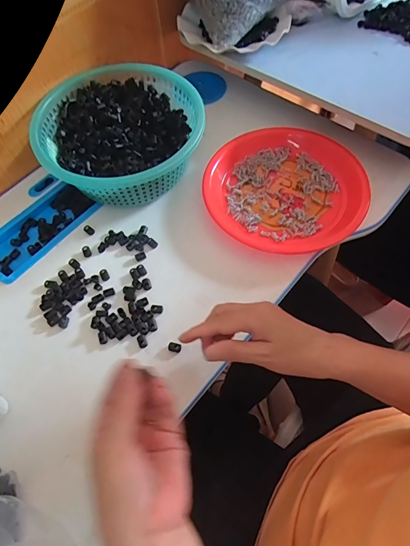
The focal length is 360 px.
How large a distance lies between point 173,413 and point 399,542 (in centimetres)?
17.2

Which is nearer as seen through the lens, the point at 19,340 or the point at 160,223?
the point at 19,340

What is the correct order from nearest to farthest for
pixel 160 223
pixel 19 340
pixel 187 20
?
pixel 19 340, pixel 160 223, pixel 187 20

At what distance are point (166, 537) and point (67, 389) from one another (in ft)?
0.742

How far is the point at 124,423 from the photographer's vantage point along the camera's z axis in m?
0.264

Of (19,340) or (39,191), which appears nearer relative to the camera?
(19,340)

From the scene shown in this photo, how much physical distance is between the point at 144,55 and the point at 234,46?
0.636 feet

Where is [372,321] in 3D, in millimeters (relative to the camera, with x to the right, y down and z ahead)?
(536, 155, 1139)

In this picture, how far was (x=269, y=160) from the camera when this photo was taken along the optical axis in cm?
56.7

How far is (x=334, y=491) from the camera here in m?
0.340

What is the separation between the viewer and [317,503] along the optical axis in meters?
0.348

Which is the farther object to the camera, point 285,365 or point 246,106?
point 246,106

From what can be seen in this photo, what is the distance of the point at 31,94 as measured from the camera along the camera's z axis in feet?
1.776

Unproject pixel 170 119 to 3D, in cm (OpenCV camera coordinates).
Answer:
(-5.6, -25.0, 57.7)

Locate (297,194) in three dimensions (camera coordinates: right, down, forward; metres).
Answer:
(0.136, -0.116, 0.526)

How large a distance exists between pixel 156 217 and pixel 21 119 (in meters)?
0.261

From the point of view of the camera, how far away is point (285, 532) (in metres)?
0.357

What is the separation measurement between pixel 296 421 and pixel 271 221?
0.316 m

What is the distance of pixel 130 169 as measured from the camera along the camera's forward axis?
0.514m

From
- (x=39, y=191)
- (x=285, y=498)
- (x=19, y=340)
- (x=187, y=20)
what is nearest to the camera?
(x=285, y=498)

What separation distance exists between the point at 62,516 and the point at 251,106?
2.201 feet

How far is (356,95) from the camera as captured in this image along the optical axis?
0.646m

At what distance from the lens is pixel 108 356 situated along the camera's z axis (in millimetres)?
433
